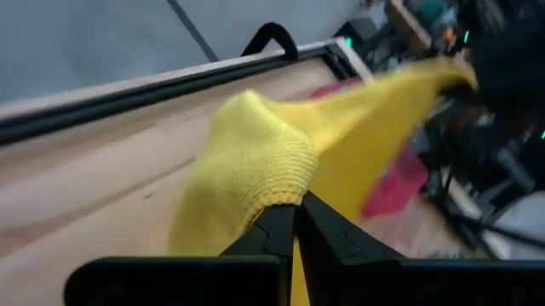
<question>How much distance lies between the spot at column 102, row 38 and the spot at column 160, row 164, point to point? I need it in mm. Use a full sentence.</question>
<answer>Between the spot at column 102, row 38 and the spot at column 160, row 164, the distance is 1436 millimeters.</answer>
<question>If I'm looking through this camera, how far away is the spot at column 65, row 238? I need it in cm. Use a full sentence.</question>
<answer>In camera coordinates, the spot at column 65, row 238 has a depth of 25.1 centimeters.</answer>
